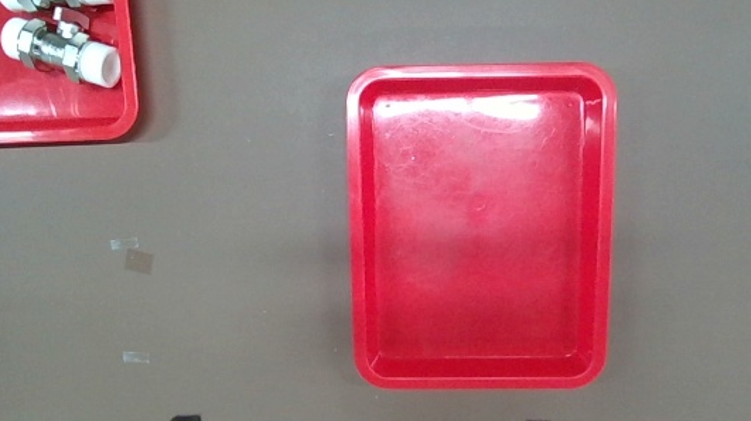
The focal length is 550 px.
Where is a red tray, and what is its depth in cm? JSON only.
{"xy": [480, 222], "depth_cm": 57.7}
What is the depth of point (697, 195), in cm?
56.4
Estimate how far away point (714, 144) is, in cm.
55.6
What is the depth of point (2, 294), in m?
0.613
